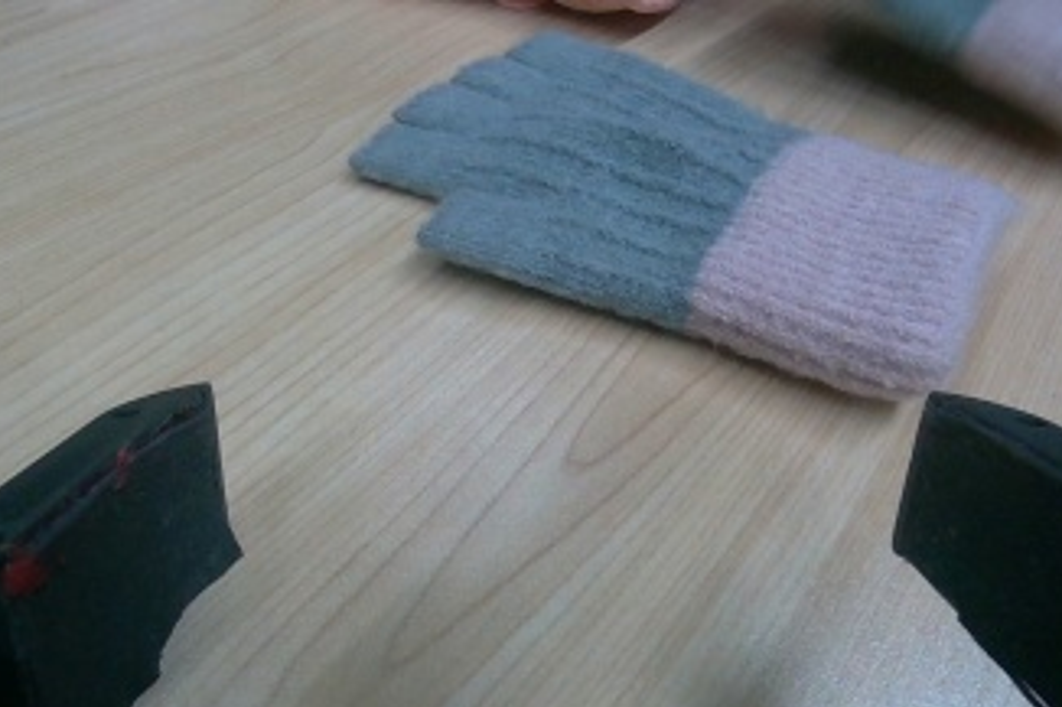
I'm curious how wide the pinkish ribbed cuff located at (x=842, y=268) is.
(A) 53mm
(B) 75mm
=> (A)
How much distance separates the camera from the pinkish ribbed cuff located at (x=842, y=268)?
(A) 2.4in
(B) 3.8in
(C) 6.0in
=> (C)
